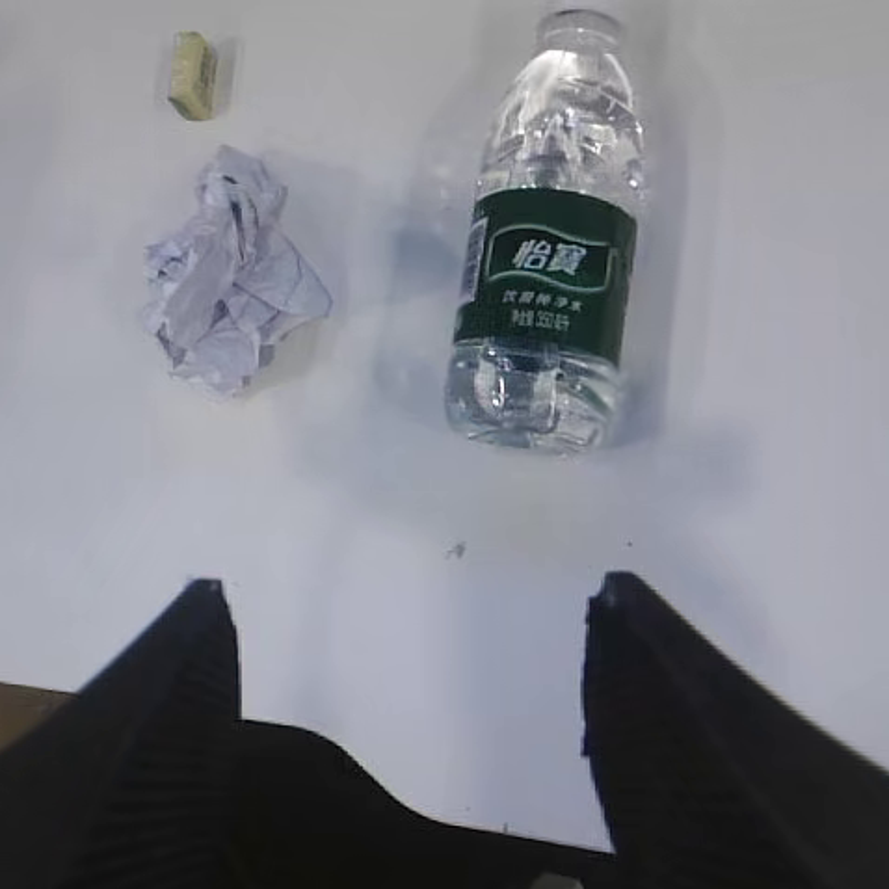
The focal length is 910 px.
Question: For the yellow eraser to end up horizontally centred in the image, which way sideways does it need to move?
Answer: Right.

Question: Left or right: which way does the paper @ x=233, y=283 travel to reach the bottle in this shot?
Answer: Right.

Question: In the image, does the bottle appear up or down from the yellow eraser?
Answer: Down.

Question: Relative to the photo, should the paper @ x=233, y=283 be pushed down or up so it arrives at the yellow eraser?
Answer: Up.

